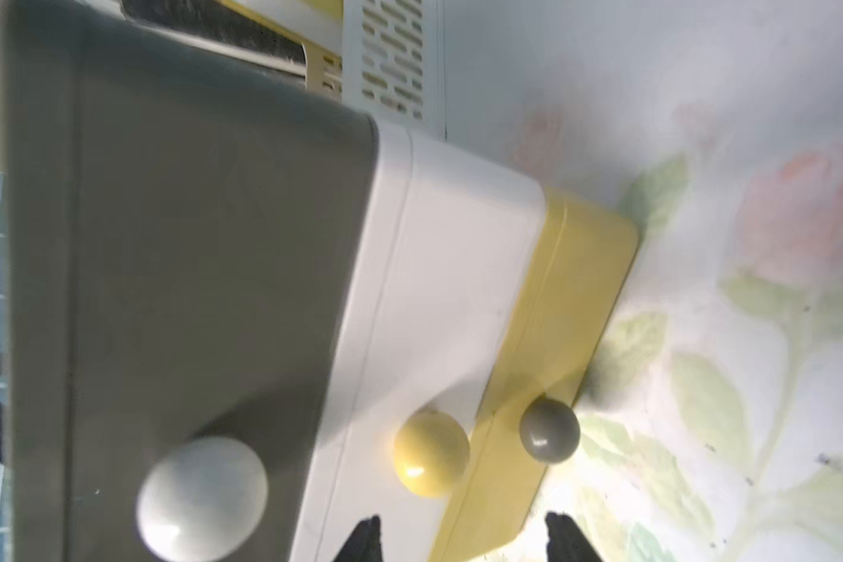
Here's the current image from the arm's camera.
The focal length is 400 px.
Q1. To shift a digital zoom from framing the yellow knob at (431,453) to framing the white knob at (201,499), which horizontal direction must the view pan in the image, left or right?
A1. Left.

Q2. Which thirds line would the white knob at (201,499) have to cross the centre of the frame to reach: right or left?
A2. Right.

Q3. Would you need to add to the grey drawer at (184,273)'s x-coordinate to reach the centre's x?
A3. Yes.

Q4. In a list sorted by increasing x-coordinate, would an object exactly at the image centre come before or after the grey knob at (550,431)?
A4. Before.

